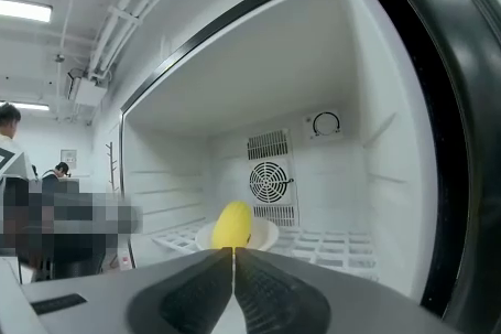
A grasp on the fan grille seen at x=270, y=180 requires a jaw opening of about 8 centimetres.
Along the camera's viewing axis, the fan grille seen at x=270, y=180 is 31 centimetres out.
